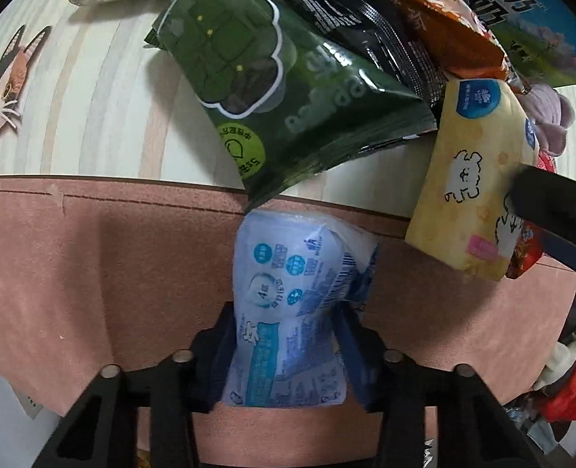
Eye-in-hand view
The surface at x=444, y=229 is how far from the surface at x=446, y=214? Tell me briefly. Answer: I get 0.7 cm.
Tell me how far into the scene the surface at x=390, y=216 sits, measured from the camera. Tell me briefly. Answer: It's about 11.9 cm away.
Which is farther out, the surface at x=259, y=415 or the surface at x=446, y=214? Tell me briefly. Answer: The surface at x=259, y=415, it's more distant.
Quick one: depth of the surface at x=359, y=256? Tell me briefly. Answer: Maybe 10.7 cm.
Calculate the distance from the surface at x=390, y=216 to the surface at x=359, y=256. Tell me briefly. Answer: approx 3.0 cm
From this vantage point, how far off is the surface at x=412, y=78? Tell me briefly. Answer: 9.7 cm.
